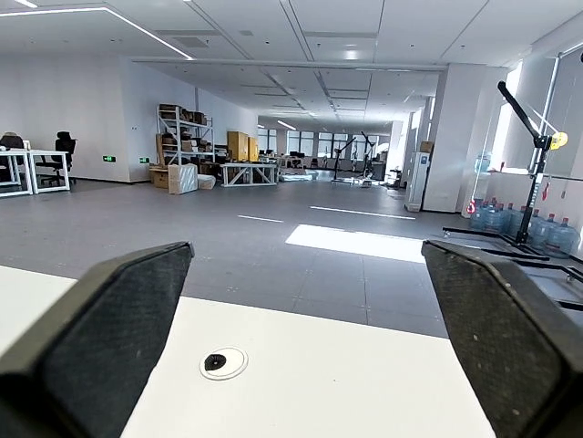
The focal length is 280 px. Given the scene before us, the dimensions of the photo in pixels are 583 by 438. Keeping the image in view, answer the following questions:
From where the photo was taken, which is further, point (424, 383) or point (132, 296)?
point (424, 383)

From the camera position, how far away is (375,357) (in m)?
0.388

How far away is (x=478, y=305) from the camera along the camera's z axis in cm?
6.9

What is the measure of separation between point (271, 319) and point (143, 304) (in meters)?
0.406

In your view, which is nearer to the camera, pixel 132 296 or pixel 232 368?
pixel 132 296

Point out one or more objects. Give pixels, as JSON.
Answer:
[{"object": "black office chair", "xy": [64, 145]}]

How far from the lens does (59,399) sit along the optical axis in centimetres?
4.6

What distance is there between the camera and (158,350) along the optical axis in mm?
75

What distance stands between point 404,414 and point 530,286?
1.021 feet

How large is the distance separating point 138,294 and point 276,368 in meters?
0.330

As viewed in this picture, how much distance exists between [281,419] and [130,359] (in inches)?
11.01

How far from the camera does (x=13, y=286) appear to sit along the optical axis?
0.503 metres

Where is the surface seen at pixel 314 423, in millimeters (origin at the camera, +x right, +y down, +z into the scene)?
(12, 197, 287)

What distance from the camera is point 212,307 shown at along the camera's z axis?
0.480 metres

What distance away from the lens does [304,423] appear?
0.286 metres

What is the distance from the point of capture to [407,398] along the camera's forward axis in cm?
32.5

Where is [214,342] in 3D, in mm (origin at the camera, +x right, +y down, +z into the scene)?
(-126, 157, 396)

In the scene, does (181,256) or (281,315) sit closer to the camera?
(181,256)
